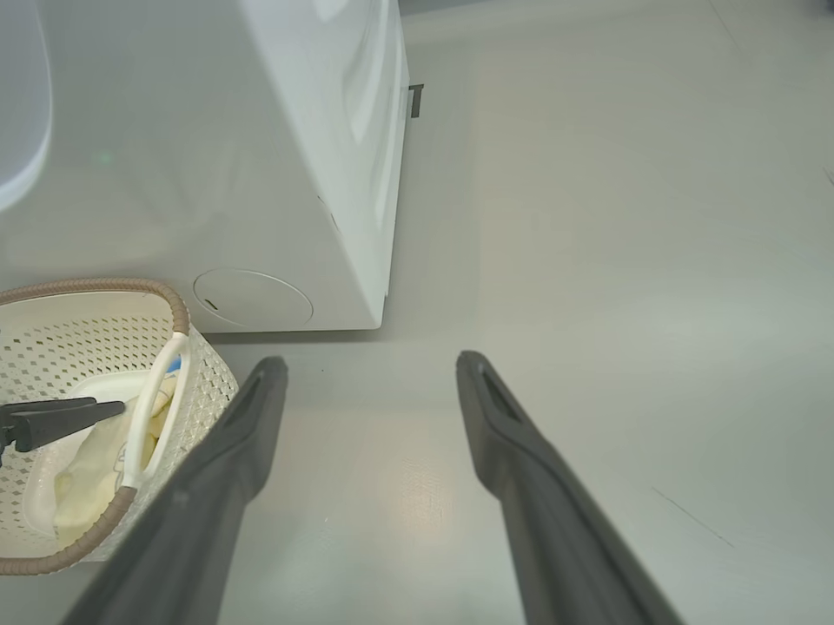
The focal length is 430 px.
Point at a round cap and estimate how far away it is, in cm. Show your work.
Pixel: (252, 299)
Endpoints: (196, 280), (308, 319)
Size in pixels = sqrt((308 - 196)^2 + (319 - 280)^2) = 119 px
Actual size ≈ 10.4 cm
Distance = focal length * actual size / size in pixels = 430 * 10.4 / 119 = 37.6 cm
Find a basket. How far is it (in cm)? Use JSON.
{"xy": [77, 287], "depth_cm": 38.3}
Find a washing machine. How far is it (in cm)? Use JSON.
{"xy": [269, 155], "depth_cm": 23.9}
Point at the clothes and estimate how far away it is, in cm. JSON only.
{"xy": [88, 473], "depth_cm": 30.7}
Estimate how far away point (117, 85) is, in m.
0.21
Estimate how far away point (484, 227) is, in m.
0.47
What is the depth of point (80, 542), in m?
0.24
